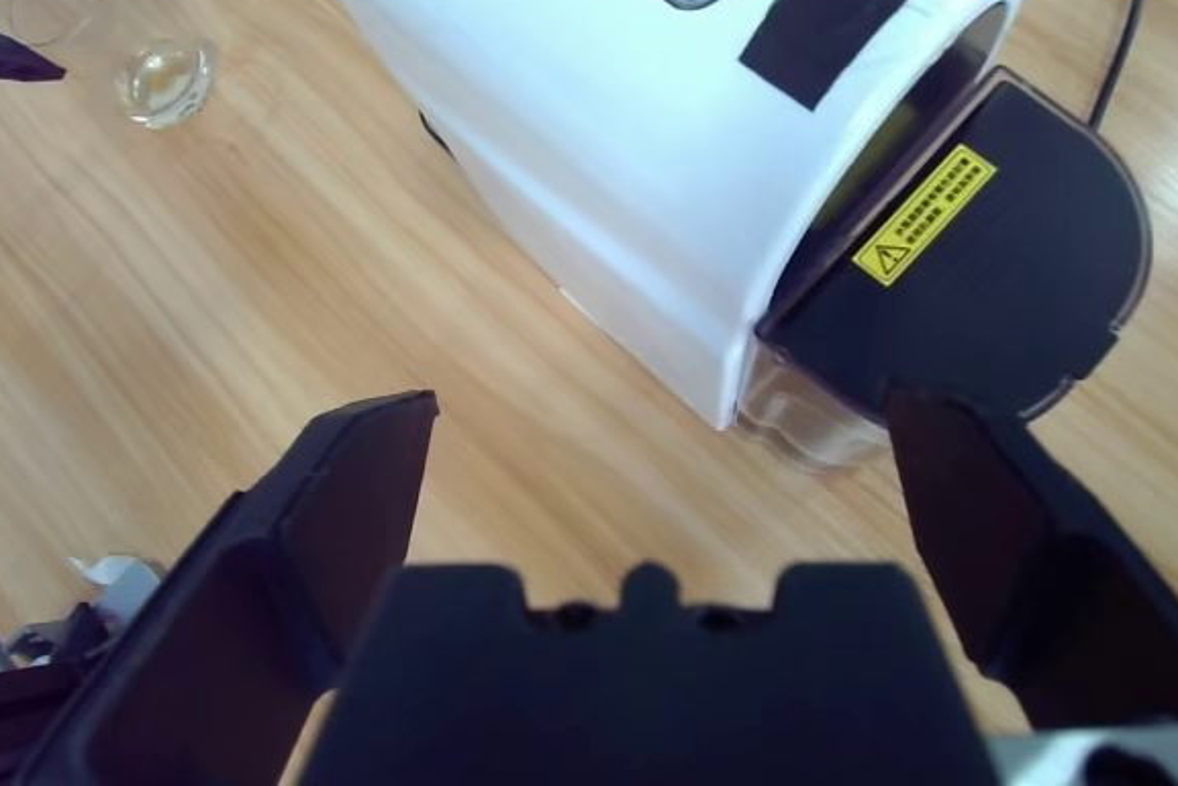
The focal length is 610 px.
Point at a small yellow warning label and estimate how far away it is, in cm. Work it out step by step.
Position in the image: (960, 178)
Edges: (870, 272), (978, 158)
Size in the image = √((978 - 870)² + (272 - 158)²) = 157 px
Physical size ≈ 4.5 cm
Depth = focal length × physical size / size in the image = 610 × 4.5 / 157 = 17.5 cm
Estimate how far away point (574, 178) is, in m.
0.178
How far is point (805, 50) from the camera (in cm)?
11.9
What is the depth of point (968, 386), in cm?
15.7
